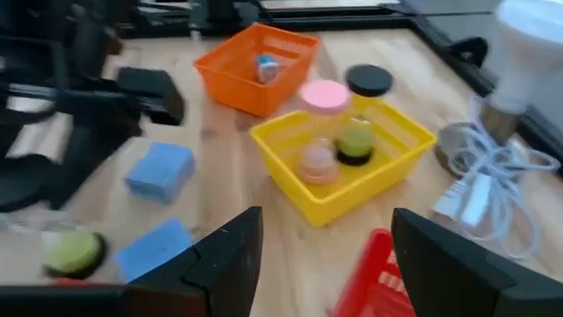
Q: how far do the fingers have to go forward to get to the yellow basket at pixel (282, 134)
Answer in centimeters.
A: 23.1 centimeters.
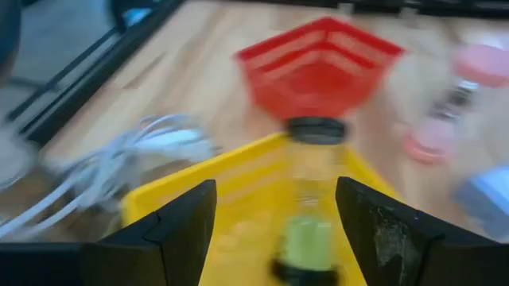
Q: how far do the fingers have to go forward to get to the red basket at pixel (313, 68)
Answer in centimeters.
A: 26.4 centimeters.
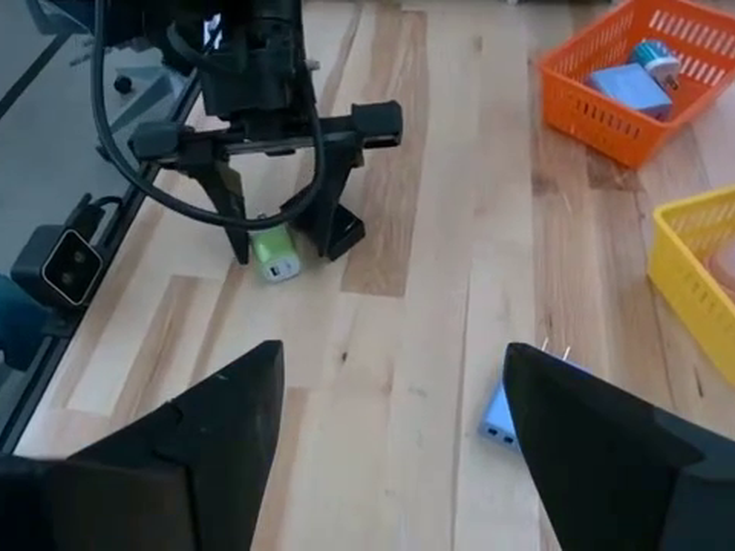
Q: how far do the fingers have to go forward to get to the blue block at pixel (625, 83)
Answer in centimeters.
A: 33.6 centimeters.
